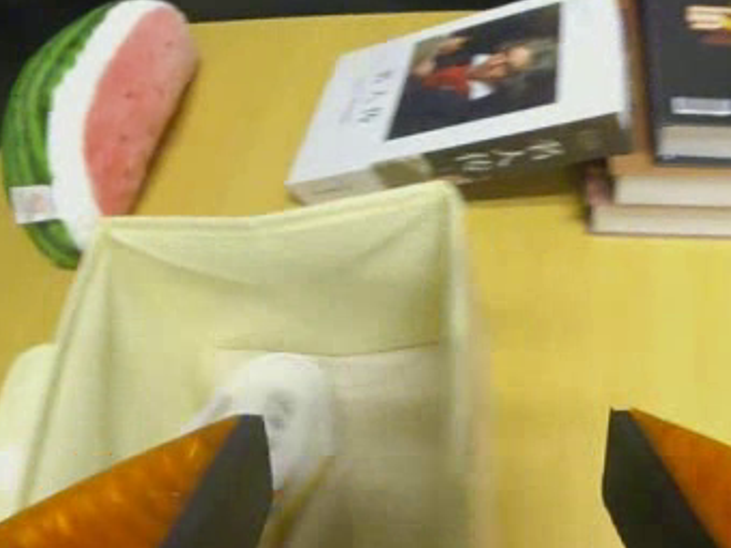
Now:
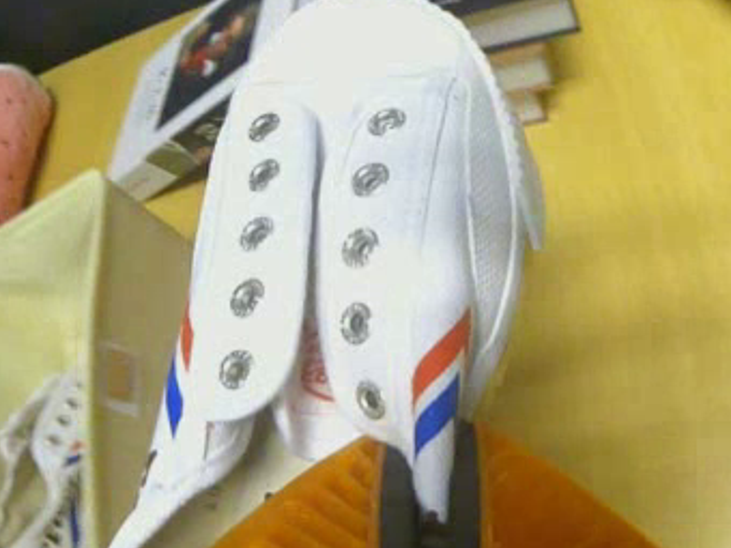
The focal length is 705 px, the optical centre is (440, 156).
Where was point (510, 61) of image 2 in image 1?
out of view
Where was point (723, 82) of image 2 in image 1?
out of view
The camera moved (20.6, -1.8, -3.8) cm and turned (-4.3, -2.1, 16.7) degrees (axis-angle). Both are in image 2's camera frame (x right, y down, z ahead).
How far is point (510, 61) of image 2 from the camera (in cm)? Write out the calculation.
In image 1: out of view, so can't triangulate
Depth ≈ 44.6 cm
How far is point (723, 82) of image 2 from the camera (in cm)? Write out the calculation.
In image 1: out of view, so can't triangulate
Depth ≈ 45.9 cm
